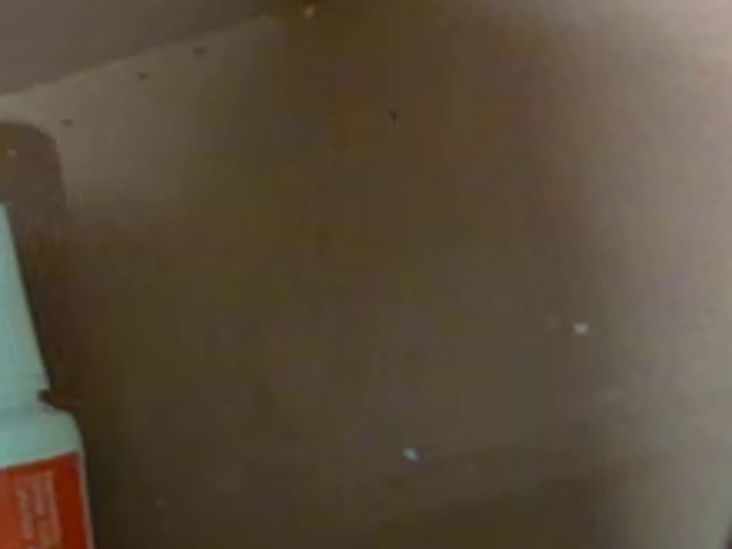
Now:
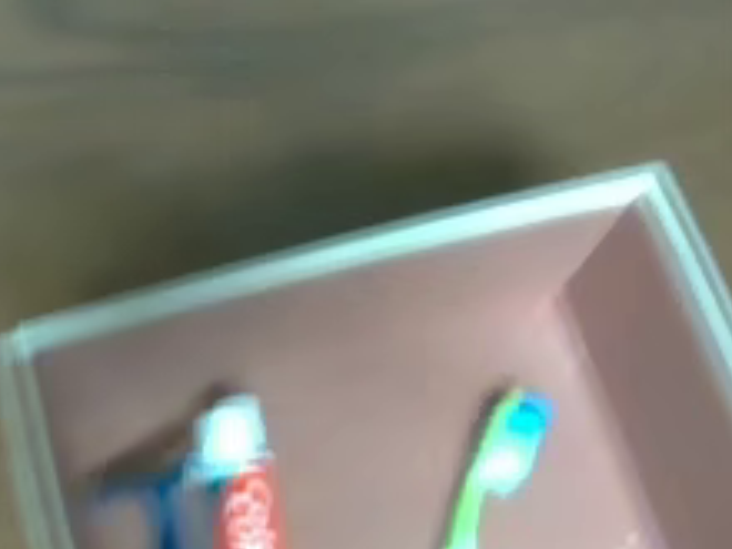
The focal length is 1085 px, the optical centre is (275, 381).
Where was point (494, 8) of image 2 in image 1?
out of view
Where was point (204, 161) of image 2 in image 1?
out of view
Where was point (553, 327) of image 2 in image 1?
out of view
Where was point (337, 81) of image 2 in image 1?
out of view
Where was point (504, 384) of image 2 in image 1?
out of view
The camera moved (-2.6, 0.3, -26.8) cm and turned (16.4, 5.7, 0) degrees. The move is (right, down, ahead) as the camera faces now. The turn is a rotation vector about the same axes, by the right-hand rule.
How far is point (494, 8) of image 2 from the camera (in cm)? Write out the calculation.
Same point in image 1: out of view, so can't triangulate
Estimated depth ≈ 43.7 cm
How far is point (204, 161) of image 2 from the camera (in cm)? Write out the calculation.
Same point in image 1: out of view, so can't triangulate
Estimated depth ≈ 40.6 cm
